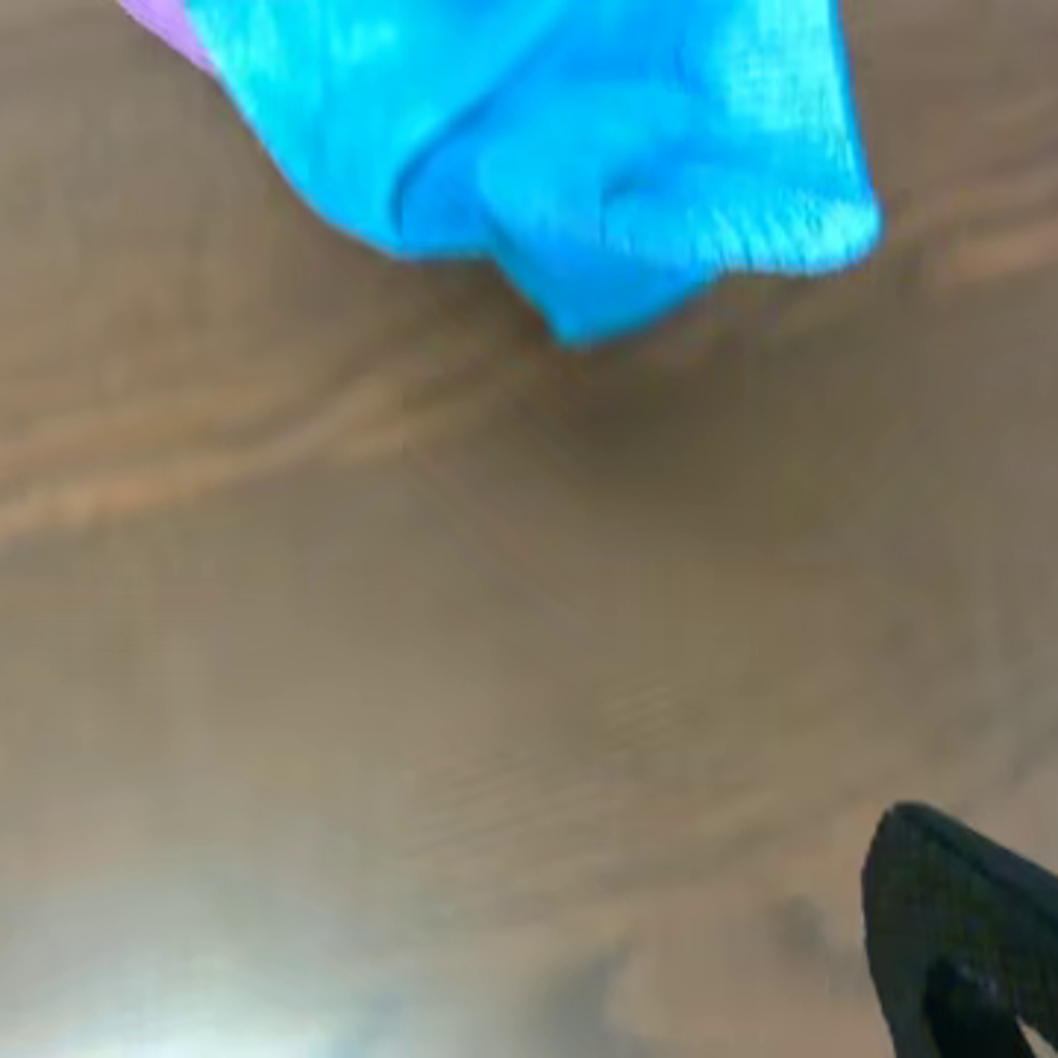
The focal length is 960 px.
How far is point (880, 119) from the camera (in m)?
0.357
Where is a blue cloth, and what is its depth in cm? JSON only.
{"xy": [601, 142], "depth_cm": 30.5}
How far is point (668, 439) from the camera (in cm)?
33.4
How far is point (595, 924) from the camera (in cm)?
29.7
